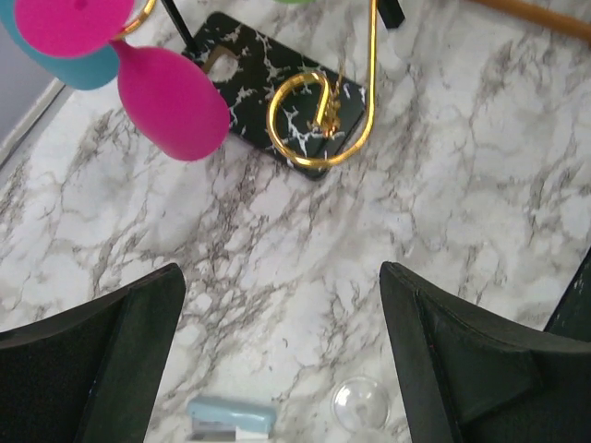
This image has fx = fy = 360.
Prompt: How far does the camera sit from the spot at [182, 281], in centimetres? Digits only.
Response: 14.6

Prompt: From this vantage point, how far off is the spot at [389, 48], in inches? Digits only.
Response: 19.5

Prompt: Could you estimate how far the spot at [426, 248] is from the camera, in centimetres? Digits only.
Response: 44.6

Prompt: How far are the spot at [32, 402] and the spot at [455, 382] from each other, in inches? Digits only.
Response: 3.4

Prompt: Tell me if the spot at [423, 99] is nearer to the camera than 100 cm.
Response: Yes

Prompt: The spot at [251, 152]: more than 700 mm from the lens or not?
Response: No

